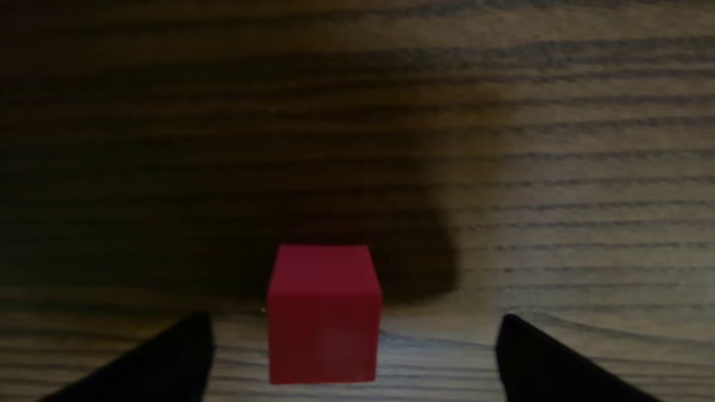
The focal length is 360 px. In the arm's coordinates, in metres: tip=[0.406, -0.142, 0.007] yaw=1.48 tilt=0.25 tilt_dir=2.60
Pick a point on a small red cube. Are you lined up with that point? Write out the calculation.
Small red cube: at (325, 316)
Going straight down, the gripper lands at: (351, 335)
Gap right in the picture: about -0.007 m
Gap up in the picture: about 0.015 m
Picture right, in the arm's axes = (cos(yaw), sin(yaw)) = (cos(1.48), sin(1.48)) = (0.091, 0.996)
Picture up, in the arm's axes = (-sin(yaw), cos(yaw)) = (-0.996, 0.091)
Move = gap right * picture right + gap up * picture up = -0.007 * (0.091, 0.996) + 0.015 * (-0.996, 0.091) = (-0.016, -0.006) m
New position = tip + move = (0.406, -0.142) + (-0.016, -0.006) = (0.390, -0.148) m
Length of the move = sqrt((-0.016)^2 + (-0.006)^2) = 0.017 m
Lined up (within 0.02 m)? 0.017 < 0.02, so yes
